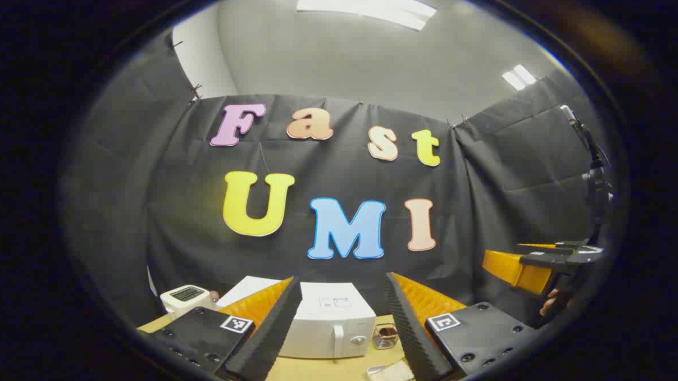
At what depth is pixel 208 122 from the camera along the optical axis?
2.754ft

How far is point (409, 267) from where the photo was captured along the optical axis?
810mm

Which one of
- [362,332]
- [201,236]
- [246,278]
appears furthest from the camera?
[201,236]

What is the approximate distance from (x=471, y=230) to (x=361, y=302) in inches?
33.93

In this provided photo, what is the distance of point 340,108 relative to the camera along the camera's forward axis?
1.030m

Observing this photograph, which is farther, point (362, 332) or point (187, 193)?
point (187, 193)

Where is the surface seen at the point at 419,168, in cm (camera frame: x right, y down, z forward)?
(48.3, -15.4, 101.1)

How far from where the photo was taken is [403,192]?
93.6 cm

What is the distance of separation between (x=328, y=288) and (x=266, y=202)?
502 millimetres

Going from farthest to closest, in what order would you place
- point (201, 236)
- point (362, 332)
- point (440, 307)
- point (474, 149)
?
1. point (474, 149)
2. point (201, 236)
3. point (362, 332)
4. point (440, 307)

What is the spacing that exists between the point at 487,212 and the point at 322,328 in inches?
40.49

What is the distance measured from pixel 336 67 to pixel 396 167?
1780 millimetres

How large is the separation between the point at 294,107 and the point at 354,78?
1.423 metres

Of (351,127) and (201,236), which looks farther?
(351,127)

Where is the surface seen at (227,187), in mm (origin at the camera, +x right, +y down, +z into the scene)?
(-534, -19, 758)

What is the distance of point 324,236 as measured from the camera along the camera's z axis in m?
0.798

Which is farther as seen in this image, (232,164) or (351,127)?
(351,127)

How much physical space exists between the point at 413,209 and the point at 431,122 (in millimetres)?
787

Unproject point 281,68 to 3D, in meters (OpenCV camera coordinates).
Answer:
(-0.739, -1.796, 1.767)

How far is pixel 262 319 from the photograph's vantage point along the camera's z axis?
0.076 meters

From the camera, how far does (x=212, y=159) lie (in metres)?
0.783

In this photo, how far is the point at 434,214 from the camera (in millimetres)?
922

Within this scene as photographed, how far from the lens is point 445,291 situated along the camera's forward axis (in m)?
0.754
